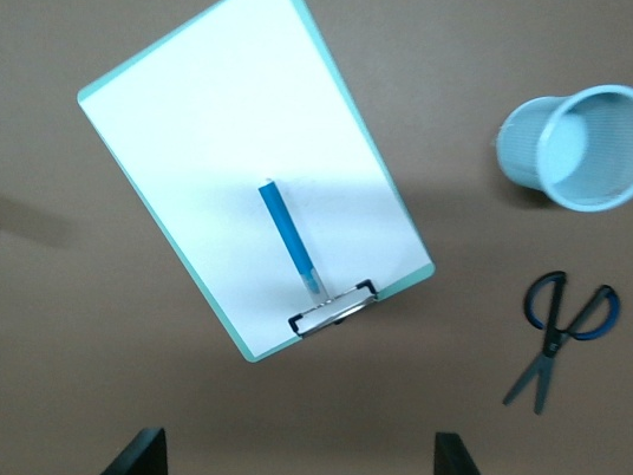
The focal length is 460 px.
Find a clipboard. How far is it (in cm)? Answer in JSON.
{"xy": [235, 103], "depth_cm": 41.6}
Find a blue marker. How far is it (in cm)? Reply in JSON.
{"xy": [269, 193], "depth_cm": 42.5}
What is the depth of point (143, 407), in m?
0.514
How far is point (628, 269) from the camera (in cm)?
45.8
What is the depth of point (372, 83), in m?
0.411
